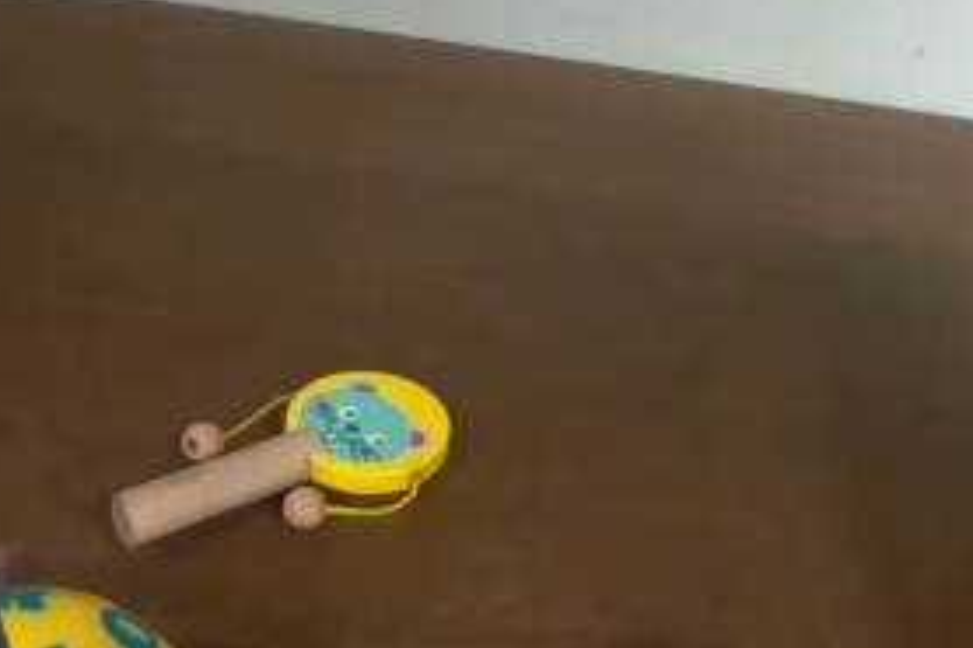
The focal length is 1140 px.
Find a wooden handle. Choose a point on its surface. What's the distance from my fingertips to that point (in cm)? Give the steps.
Where the fingertips would meet: pixel (553, 623), depth: about 9.5 cm
Wooden handle: pixel (190, 495), depth: about 30.5 cm
Forward = object depth - fingertip depth = 30.5 - 9.5 = 21.0 cm
Right of the fingertips: about -10.0 cm
Down from the fingertips: about 4.0 cm
Distance = sqrt(forward^2 + right^2 + down^2) = sqrt(21.0^2 + (-10.0)^2 + 4.0^2) = 23.6 cm
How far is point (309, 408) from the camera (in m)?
0.34
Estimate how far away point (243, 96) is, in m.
0.54
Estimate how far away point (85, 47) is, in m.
0.57
